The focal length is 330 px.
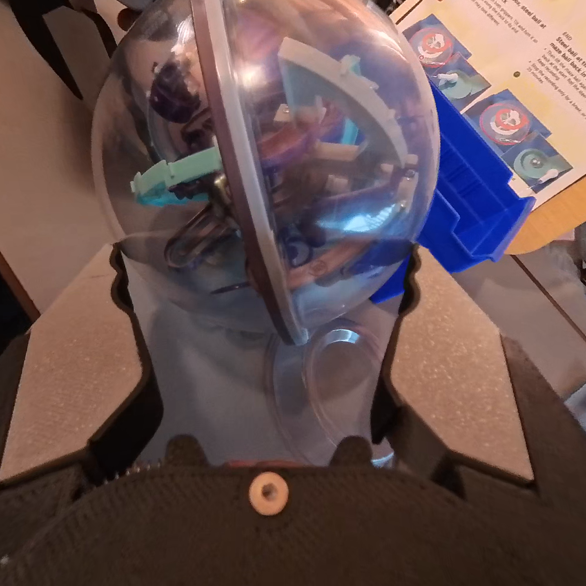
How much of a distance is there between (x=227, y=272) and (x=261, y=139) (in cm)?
4.1

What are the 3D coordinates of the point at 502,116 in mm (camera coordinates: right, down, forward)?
(243, -210, 393)

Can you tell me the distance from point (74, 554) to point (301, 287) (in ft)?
0.250

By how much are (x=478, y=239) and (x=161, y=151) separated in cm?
30.2

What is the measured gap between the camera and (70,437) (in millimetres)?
60

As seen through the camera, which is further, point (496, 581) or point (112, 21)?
point (112, 21)

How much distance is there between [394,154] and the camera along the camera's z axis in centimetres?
10.1

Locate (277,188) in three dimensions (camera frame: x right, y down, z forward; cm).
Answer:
(-0.5, -3.0, 9.0)

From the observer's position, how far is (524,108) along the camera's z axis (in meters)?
0.387

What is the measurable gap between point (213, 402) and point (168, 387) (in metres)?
0.026

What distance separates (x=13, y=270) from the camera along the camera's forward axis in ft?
0.491

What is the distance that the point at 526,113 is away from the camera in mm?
387

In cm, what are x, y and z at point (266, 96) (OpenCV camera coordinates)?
(-0.7, -5.4, 8.5)

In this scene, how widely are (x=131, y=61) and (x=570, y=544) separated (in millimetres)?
146

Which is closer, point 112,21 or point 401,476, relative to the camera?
point 401,476

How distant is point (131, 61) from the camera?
3.65 inches

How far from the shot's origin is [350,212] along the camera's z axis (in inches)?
3.95

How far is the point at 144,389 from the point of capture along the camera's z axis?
2.72 inches

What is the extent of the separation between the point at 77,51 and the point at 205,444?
0.221 metres

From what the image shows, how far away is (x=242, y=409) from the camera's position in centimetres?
18.8
